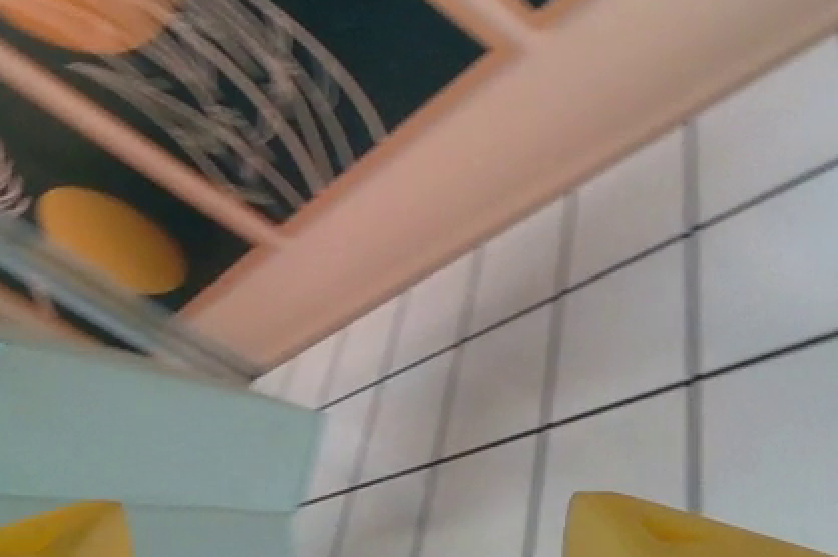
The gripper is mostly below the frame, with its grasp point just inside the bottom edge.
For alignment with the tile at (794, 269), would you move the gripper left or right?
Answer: right
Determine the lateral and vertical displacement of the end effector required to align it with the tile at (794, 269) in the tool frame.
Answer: 220 mm right, 105 mm down
